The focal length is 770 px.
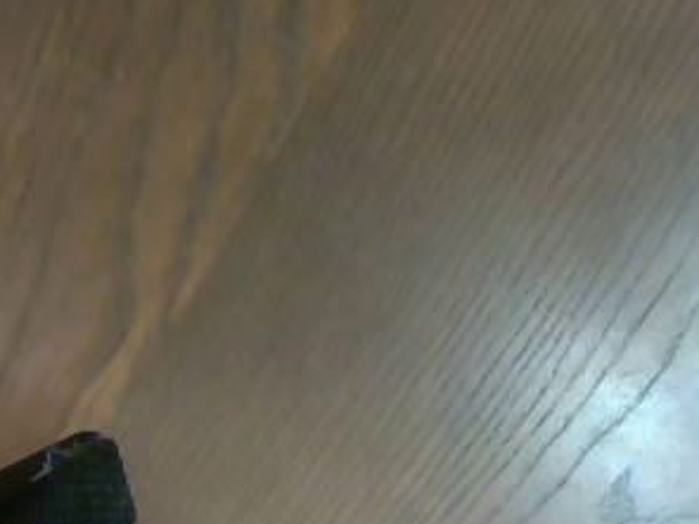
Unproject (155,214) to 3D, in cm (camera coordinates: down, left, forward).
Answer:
(-1.8, 7.0, 30.1)

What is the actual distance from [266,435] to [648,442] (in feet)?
0.50

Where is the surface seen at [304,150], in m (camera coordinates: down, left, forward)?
(-0.040, 0.015, 0.279)

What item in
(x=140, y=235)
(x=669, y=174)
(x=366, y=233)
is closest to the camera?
(x=669, y=174)

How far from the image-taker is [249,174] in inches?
11.28

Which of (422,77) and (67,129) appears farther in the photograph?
(67,129)

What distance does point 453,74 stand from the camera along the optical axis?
25.7 cm

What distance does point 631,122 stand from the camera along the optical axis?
249mm

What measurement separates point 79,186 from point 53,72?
4.2 centimetres

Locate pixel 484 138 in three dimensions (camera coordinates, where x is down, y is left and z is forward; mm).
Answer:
(-43, -47, 262)

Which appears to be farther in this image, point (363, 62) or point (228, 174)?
point (228, 174)

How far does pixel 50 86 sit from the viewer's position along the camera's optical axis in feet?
0.96

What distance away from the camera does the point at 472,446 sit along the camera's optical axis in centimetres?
30.7

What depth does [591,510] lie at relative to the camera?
1.006ft

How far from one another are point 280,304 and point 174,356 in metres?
0.05

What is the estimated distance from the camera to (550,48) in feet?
0.81

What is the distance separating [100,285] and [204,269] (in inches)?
1.70

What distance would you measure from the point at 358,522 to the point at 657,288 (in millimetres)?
160

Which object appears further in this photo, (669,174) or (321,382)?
(321,382)

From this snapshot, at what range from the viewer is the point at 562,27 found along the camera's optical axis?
0.24 m

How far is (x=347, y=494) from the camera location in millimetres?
328

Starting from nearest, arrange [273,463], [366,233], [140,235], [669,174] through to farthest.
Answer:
1. [669,174]
2. [366,233]
3. [140,235]
4. [273,463]

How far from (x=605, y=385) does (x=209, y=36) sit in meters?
0.19
